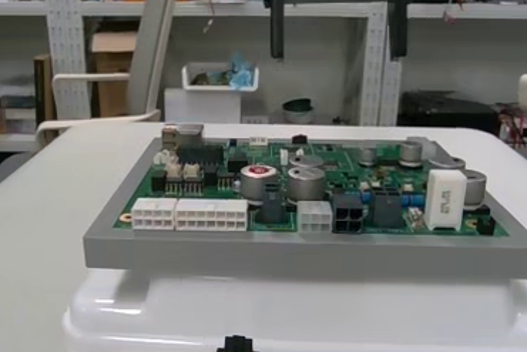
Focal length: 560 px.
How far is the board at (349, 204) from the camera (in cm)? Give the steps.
Real span: about 19.3 cm
Opposite edges: (109, 199), (504, 208)
Span in pixels = sqrt((504 - 109)^2 + (208 - 199)^2) = 395 px
Depth = focal length * real span / span in pixels = 560 * 19.3 / 395 = 27.4 cm
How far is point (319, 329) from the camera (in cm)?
25.0
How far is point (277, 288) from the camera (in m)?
0.248
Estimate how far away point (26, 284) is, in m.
0.483
